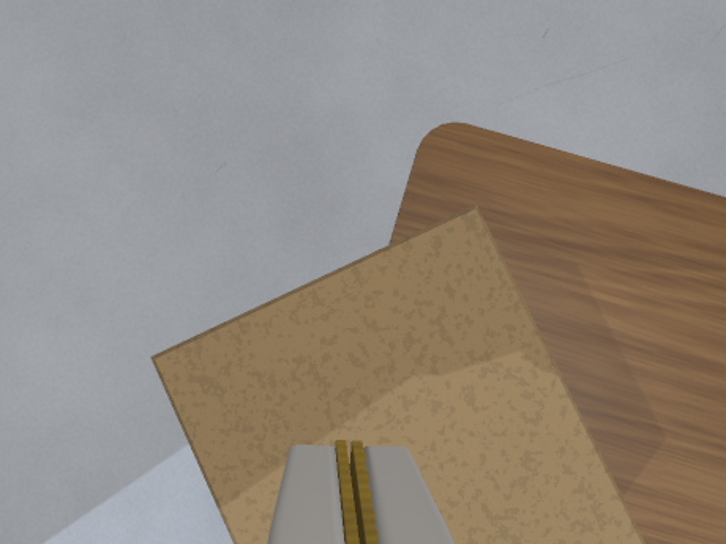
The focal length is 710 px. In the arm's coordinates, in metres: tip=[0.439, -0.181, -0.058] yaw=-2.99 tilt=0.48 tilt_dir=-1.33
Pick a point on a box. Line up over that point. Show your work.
Box: at (436, 391)
Where the gripper would land: (339, 442)
Offset right in the image ≈ 0.017 m
Offset up in the image ≈ 0.010 m
Image right, in the arm's axes = (cos(yaw), sin(yaw)) = (cos(-2.99), sin(-2.99)) = (-0.989, -0.151)
Image up, in the arm's axes = (-sin(yaw), cos(yaw)) = (0.151, -0.989)
Move = offset right × image right + offset up × image up = 0.017 × (-0.989, -0.151) + 0.010 × (0.151, -0.989) = (-0.015, -0.012) m
Target = tip + move = (0.439, -0.181) + (-0.015, -0.012) = (0.424, -0.193) m
Length of the move = √((-0.015)² + (-0.012)²) = 0.019 m
Already lined up (within 0.02 m)? 0.019 < 0.02, so yes
